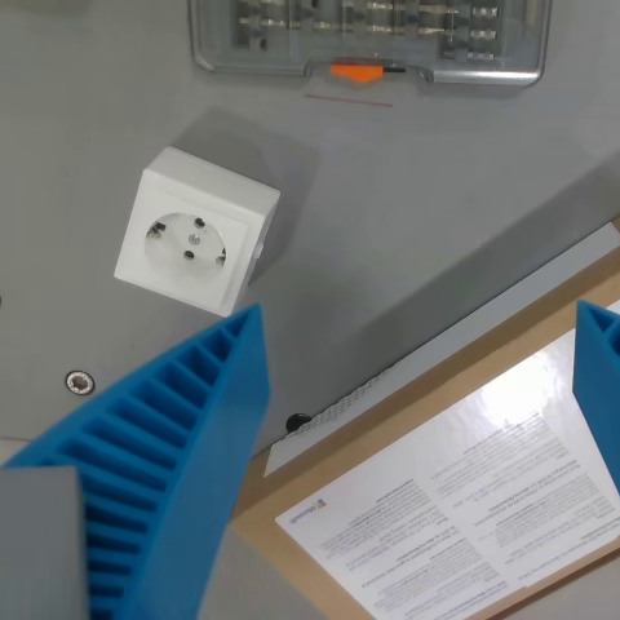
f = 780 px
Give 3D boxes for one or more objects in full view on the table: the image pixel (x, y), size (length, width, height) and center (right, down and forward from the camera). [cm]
- white power socket: [196, 229]; [6.4, 6.2, 5.0]; [-5.5, -4.3, 42.4] cm

